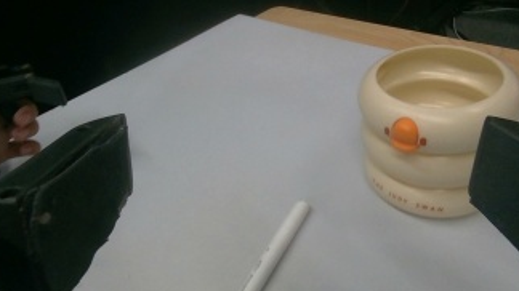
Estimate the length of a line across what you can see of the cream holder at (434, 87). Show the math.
Physical span ~ 12.6 cm
Edges: (391, 201), (466, 48)
Span in pixels = sqrt((466 - 391)**2 + (201 - 48)**2) = 170 px
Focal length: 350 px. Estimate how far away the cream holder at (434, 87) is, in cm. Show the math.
Depth = focal length * physical span / span in pixels = 350 * 12.6 / 170 = 25.9 cm
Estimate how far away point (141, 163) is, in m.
0.385
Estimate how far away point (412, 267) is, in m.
0.235
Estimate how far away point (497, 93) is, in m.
0.211
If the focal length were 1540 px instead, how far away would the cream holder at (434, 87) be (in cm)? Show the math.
Depth = focal length * physical span / span in pixels = 1540 * 12.6 / 170 = 114.1 cm
